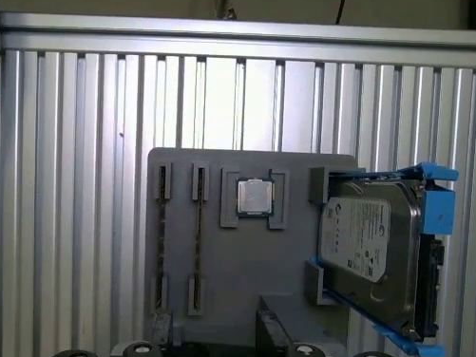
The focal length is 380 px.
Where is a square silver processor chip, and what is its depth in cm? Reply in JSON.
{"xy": [255, 192], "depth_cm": 35.9}
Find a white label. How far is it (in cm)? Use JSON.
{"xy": [353, 244], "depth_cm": 29.8}
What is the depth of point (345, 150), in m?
0.375
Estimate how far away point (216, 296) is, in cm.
37.7
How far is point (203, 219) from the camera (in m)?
0.372
